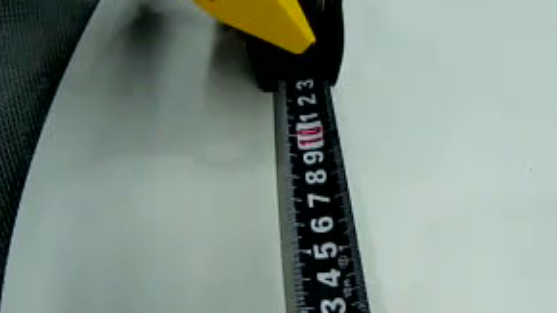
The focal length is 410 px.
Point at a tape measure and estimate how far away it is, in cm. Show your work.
Position in the image: (323, 273)
Edges: (282, 248), (354, 236)
Size in the image = √((354 − 282)² + (248 − 236)²) = 73 px
Physical size ≈ 2.5 cm
Depth = focal length × physical size / size in the image = 410 × 2.5 / 73 = 14.0 cm
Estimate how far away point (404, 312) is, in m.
0.14
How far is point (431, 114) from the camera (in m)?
0.18
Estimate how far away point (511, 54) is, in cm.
20.3
